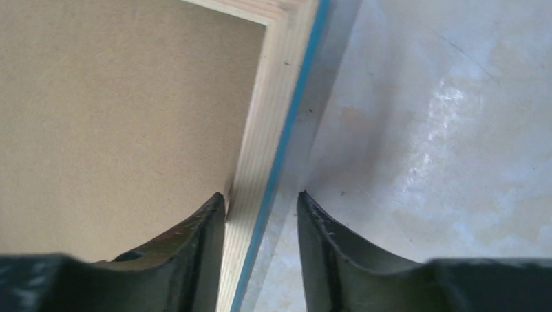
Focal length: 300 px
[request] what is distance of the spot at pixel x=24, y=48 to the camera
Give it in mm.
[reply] roughly 169mm
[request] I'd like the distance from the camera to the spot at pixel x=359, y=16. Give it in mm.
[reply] roughly 111mm
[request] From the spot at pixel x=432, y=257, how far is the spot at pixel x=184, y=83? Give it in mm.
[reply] roughly 147mm
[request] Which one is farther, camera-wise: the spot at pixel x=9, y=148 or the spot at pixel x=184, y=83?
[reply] the spot at pixel x=9, y=148
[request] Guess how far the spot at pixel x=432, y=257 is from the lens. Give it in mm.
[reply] roughly 143mm
